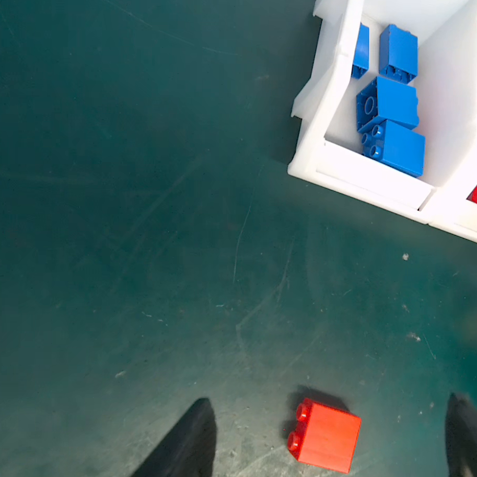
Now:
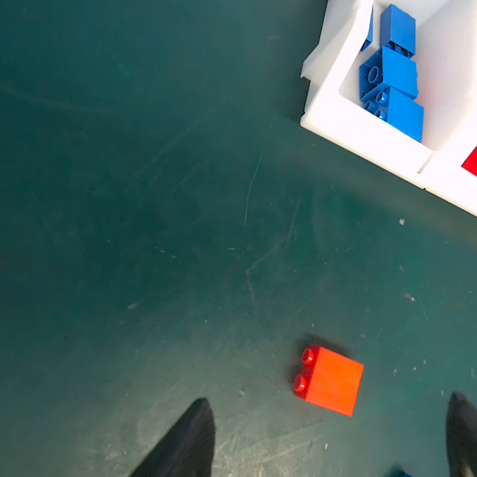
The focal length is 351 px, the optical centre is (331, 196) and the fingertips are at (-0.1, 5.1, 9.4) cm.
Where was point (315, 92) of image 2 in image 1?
[303, 134]
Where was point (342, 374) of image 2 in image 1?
[337, 430]
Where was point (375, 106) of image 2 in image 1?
[372, 140]
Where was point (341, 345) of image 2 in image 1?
[338, 396]
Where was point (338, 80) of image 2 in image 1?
[324, 123]
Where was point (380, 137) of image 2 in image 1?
[375, 176]
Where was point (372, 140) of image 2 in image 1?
[367, 180]
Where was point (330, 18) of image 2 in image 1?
[323, 48]
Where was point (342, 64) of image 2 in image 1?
[328, 106]
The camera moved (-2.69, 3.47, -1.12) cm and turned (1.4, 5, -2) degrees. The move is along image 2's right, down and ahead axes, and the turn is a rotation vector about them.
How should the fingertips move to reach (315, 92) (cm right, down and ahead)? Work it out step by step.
Match in image 1: (303, 134)
Lens distortion: small
With the camera's turn undone = (303, 134) rotated by (-1.4, -5, 2) degrees = (274, 141)
Shift in y = 141 - 92 = 49 px
Pixels from centre = 141 - 196 = -55 px
Depth = (focal length * move down - pixels from centre * move ahead) / shift = (351 * 3.47 - (-55) * (-1.12)) / 49 = (1217.97 - 61.6) / 49 = 1156.37 / 49 = 23.6 cm
Right of the camera ~ -1.1 cm
Down from the camera ~ -6.6 cm
Offset = (right, down, depth) - fingertips = (-1.1, -6.6, 23.6) - (-0.1, 5.1, 9.4) = (-1.0, -11.7, 14.2) cm
Between the fingers? no
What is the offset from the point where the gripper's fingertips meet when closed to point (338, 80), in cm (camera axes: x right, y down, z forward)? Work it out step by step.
Match in image 1: (324, 123)
Lens distortion: small
With the camera's turn undone = (324, 123) rotated by (-1.4, -5, 2) degrees = (296, 131)
Shift in y = 131 - 80 = 51 px
Pixels from centre = 131 - 196 = -65 px
Depth = (focal length * move down - pixels from centre * move ahead) / shift = (351 * 3.47 - (-65) * (-1.12)) / 51 = (1217.97 - 72.8) / 51 = 1145.17 / 51 = 22.5 cm
Right of the camera ~ 0.5 cm
Down from the camera ~ -7.0 cm
Offset = (right, down, depth) - fingertips = (0.5, -7.0, 22.5) - (-0.1, 5.1, 9.4) = (0.6, -12.1, 13.1) cm
Between the fingers? no
